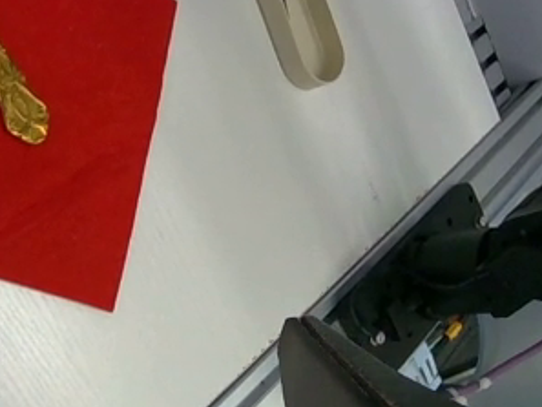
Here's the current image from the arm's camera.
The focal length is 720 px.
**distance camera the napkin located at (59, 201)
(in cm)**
37.2 cm

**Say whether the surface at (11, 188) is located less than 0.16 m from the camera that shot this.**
Nope

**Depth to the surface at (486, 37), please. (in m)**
0.756 m

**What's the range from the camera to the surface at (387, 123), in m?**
0.589 m

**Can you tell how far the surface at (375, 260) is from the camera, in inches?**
21.7 in

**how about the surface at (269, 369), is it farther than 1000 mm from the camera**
Nope

